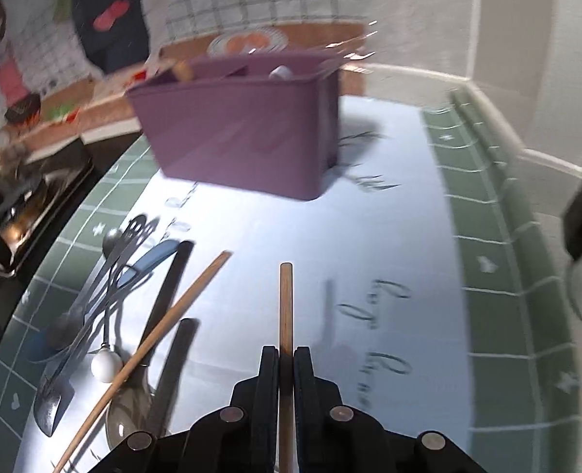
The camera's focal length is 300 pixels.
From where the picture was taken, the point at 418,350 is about 6.0 inches away.
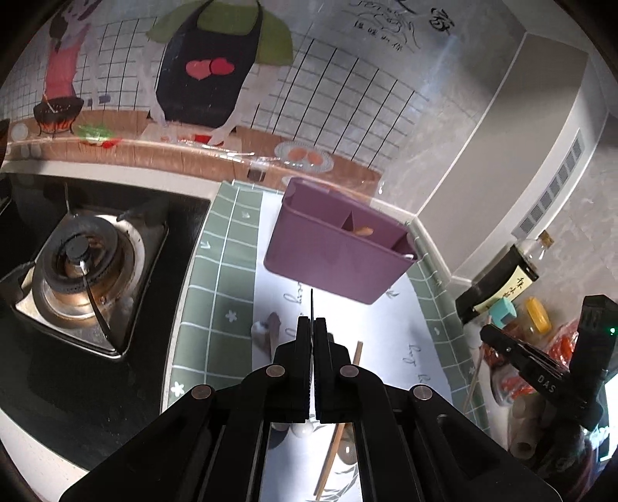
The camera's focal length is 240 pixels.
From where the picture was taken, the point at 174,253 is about 10.8 inches away.
